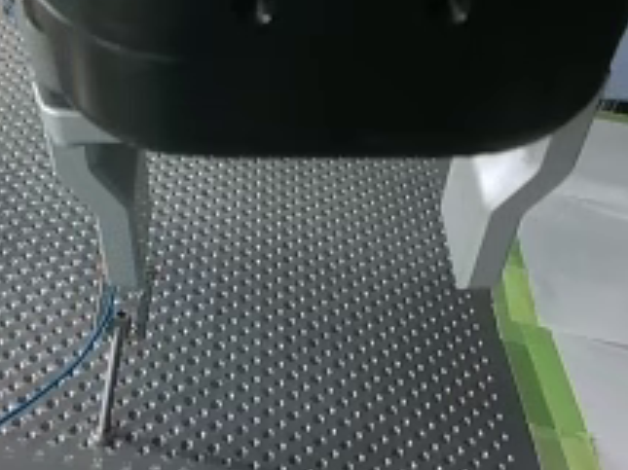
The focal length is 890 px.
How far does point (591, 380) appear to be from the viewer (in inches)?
31.40

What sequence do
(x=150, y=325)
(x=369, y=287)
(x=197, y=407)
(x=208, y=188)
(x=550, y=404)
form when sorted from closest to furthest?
(x=197, y=407)
(x=150, y=325)
(x=550, y=404)
(x=369, y=287)
(x=208, y=188)

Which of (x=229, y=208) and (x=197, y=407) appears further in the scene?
(x=229, y=208)

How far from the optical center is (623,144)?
45.22 inches

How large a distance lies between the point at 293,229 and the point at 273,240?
0.098 ft

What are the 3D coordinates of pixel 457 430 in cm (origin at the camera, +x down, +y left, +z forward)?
(15.3, -11.1, 71.1)

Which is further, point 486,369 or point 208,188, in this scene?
point 208,188

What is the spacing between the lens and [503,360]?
78.9 centimetres

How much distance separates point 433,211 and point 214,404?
36.5 centimetres

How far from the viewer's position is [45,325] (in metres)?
0.685

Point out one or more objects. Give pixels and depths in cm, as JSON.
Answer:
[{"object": "clip post", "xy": [109, 386], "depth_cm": 59.1}]

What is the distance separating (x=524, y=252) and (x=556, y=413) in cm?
21.0

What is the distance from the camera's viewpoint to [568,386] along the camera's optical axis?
30.84 inches

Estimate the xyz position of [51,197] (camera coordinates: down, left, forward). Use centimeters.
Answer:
(-3.5, 24.3, 80.4)

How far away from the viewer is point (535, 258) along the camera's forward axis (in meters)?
0.916

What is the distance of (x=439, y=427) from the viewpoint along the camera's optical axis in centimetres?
71.1

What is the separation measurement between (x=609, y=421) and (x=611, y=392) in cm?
3.6

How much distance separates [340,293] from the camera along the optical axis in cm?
80.0
